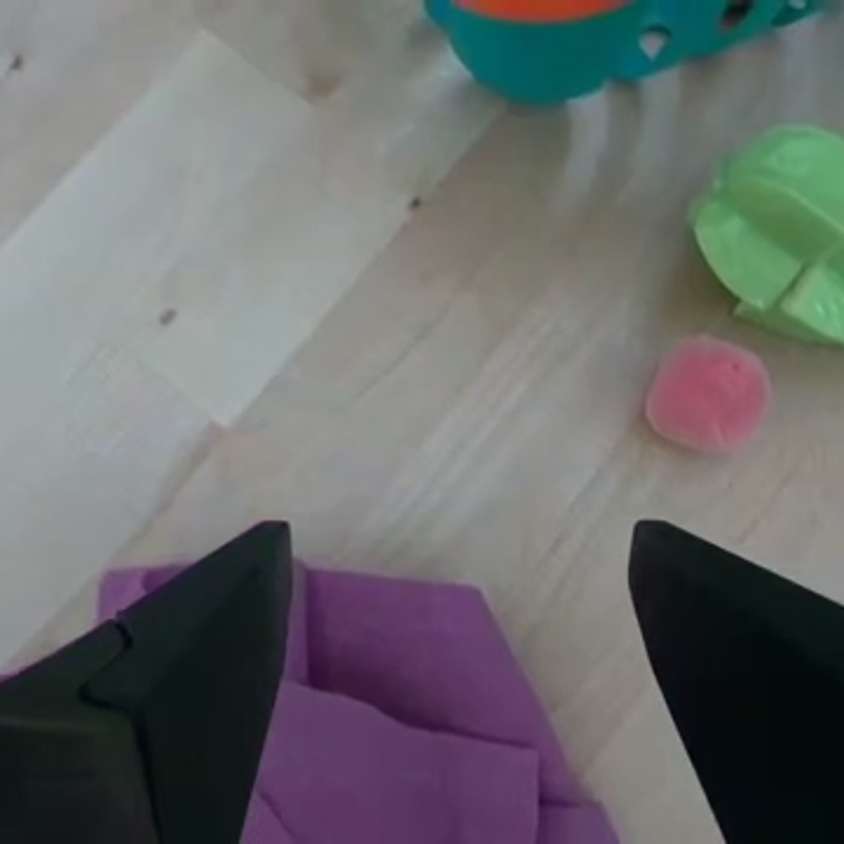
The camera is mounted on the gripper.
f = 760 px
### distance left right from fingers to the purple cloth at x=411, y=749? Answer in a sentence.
The left/right displacement of the purple cloth at x=411, y=749 relative to the tool tip is 0.007 meters left.

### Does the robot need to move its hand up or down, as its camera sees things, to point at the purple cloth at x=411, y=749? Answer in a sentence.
In the camera picture, the vertical way to aim at the purple cloth at x=411, y=749 is down.

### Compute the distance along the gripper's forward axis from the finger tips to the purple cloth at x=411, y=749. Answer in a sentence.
To be level with the purple cloth at x=411, y=749, the gripper must still advance 0.050 meters.

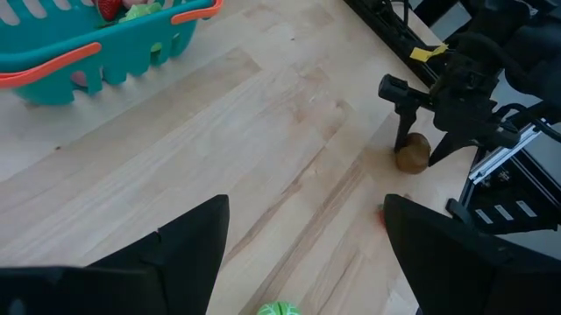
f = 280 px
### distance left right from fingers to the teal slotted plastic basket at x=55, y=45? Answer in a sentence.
The left/right displacement of the teal slotted plastic basket at x=55, y=45 relative to the tool tip is 0.174 meters left.

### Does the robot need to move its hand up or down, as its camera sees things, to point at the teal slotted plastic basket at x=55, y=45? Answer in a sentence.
In the camera picture, the vertical way to aim at the teal slotted plastic basket at x=55, y=45 is up.

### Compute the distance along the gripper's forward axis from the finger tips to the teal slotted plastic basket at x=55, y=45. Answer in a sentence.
To be level with the teal slotted plastic basket at x=55, y=45, the gripper must still advance 0.121 meters.

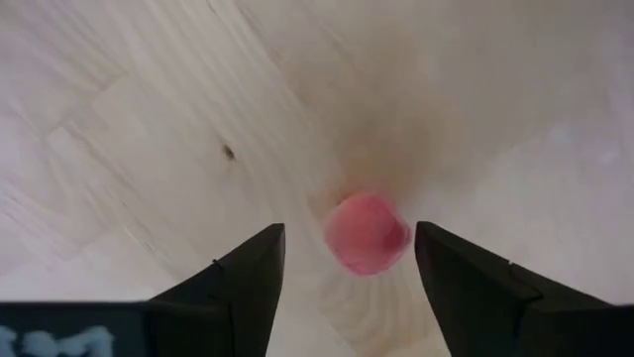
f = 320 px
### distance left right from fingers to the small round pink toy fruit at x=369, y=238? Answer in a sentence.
The left/right displacement of the small round pink toy fruit at x=369, y=238 relative to the tool tip is 0.008 meters right.

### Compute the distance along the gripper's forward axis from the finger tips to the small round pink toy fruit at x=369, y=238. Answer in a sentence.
To be level with the small round pink toy fruit at x=369, y=238, the gripper must still advance 0.006 meters.

